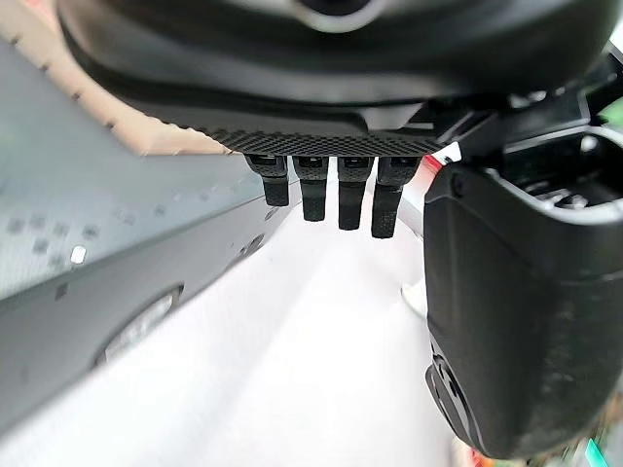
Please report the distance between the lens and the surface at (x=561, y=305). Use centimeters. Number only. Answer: 6
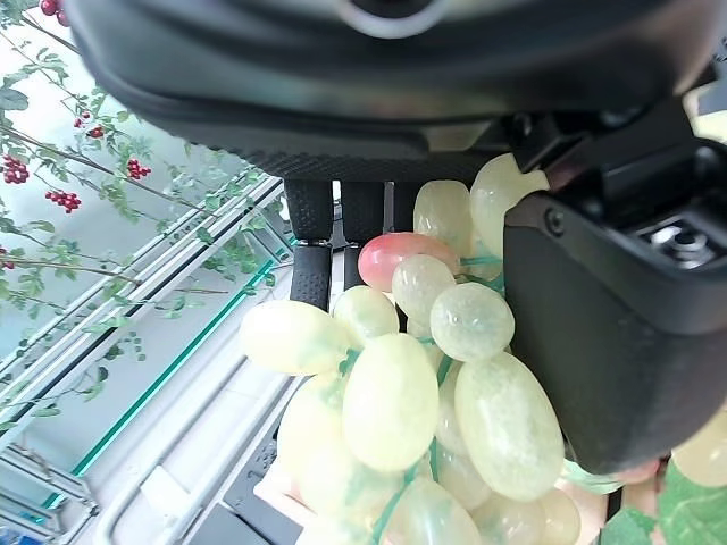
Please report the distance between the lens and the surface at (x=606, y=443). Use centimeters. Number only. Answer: 7
